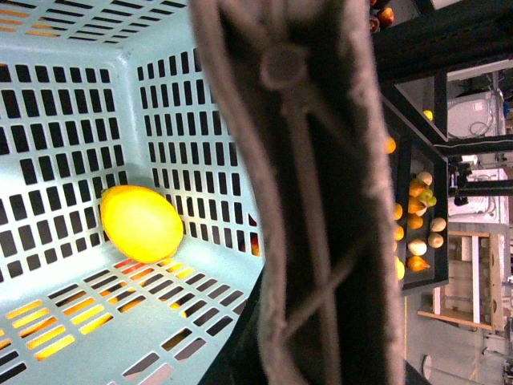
In reality, the lemon seen at [142, 224] is 3 inches wide.
The distance from the camera to the lemon seen at [142, 224] is 11 inches.
